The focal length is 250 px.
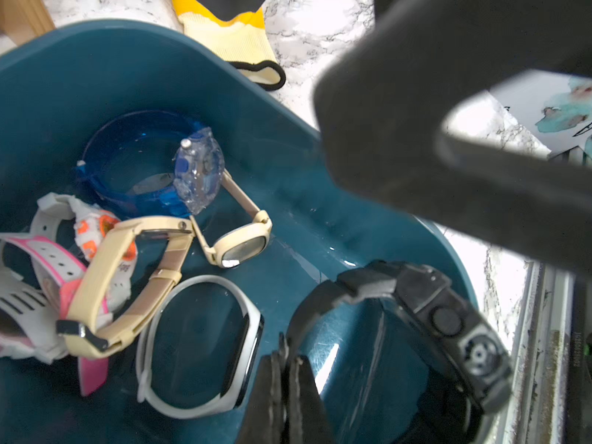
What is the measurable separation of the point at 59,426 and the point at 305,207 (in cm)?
16.8

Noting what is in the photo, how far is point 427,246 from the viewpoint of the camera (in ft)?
0.495

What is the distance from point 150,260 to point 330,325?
123mm

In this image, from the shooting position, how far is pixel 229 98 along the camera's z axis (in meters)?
0.142

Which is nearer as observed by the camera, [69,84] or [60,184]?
[69,84]

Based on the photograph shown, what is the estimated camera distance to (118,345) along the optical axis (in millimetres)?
100

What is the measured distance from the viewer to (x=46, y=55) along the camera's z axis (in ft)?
0.321

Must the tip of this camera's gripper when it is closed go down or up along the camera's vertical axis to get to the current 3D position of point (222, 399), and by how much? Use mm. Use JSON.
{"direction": "down", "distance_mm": 31}

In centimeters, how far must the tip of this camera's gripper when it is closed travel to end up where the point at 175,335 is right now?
7.5

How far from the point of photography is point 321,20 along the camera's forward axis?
0.931ft

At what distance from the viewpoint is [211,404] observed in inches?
4.75

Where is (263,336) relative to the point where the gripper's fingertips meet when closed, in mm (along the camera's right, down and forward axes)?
(-14, 15, 59)

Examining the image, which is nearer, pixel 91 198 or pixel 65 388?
pixel 65 388

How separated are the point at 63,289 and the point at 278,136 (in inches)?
4.82

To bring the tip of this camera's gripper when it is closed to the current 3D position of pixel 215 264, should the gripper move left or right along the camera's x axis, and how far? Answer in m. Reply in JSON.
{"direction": "left", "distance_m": 0.042}

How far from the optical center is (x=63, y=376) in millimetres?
112

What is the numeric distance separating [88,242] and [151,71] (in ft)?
0.288

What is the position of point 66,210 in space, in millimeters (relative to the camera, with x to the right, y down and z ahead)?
(-119, -6, 121)

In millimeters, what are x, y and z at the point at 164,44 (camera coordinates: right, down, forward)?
(-65, -82, 120)

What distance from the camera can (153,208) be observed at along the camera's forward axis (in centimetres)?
13.1

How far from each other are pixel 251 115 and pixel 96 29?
0.076 meters

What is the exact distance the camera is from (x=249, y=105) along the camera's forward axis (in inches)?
5.55

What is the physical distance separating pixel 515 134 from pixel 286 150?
1.198ft

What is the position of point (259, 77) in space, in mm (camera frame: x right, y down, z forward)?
(-32, -118, 217)
